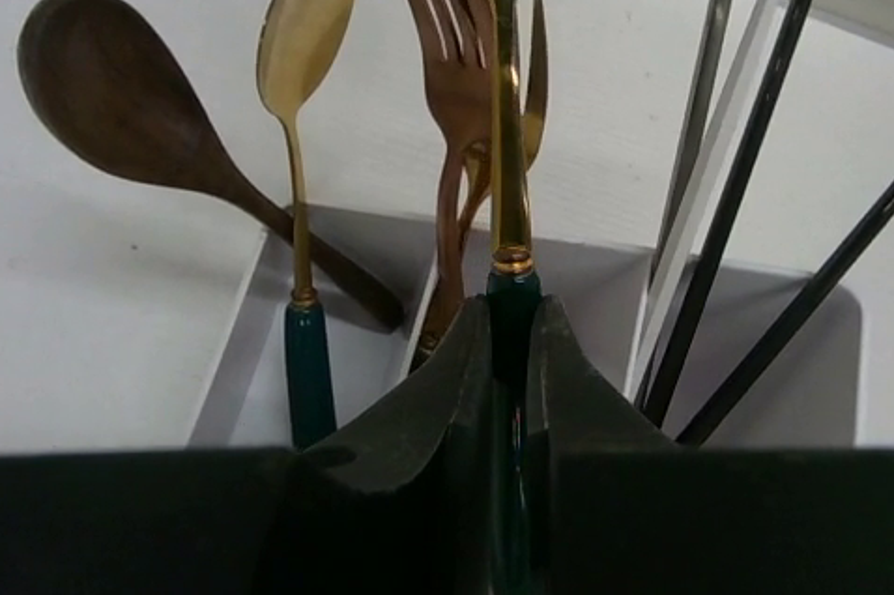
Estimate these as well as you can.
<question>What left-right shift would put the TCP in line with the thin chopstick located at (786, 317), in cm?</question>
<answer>right by 6.4</answer>
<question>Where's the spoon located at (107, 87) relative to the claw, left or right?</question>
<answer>left</answer>
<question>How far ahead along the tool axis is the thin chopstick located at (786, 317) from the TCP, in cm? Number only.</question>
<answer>1.5</answer>
